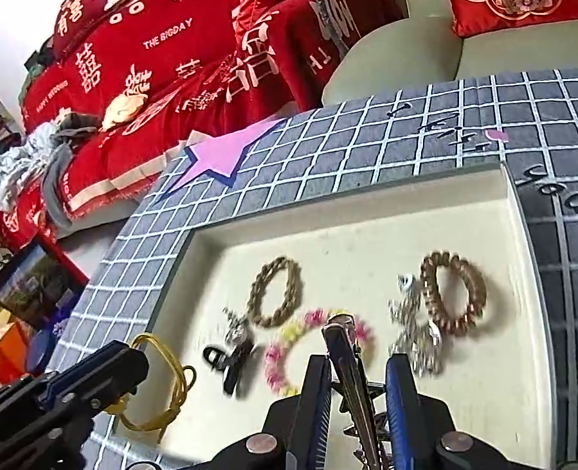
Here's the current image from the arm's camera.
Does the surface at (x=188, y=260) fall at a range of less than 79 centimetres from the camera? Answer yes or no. yes
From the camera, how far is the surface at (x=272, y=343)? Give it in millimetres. 276 millimetres.
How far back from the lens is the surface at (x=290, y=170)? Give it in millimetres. I'd estimate 434 millimetres.
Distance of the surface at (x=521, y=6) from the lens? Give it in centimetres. Its depth is about 66.5 centimetres.
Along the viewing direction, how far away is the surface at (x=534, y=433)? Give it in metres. The surface at (x=534, y=433) sits about 0.152 metres away.
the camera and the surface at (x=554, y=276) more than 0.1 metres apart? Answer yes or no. yes
